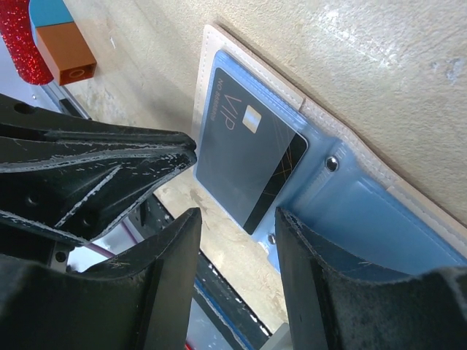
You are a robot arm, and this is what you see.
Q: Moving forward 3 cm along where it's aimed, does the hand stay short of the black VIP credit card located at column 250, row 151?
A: No.
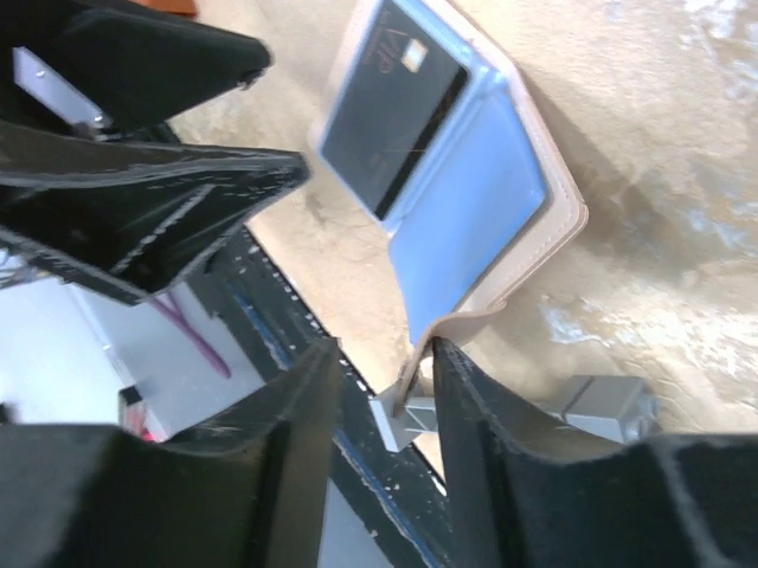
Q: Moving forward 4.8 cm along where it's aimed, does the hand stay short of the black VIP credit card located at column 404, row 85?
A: Yes.
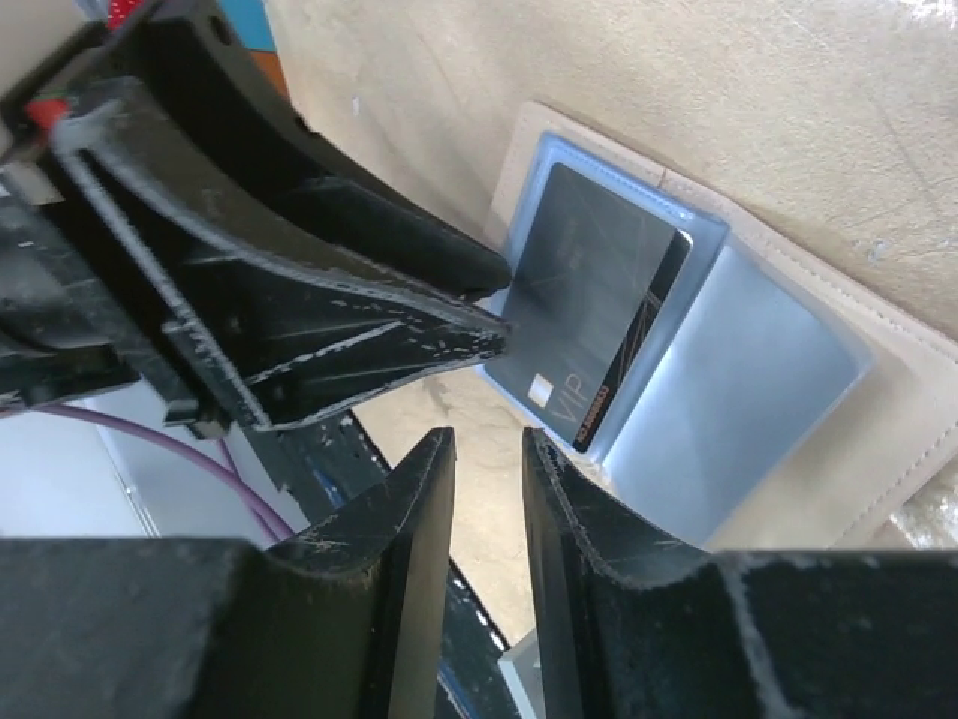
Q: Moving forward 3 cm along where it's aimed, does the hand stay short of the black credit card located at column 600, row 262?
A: Yes.
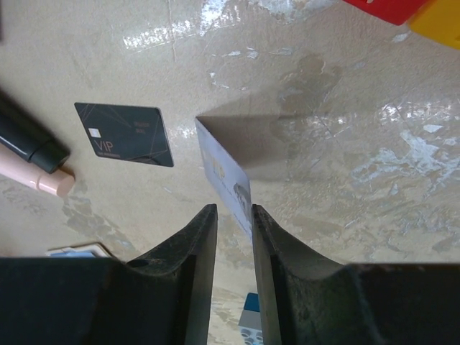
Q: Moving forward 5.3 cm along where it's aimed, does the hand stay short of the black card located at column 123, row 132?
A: Yes.
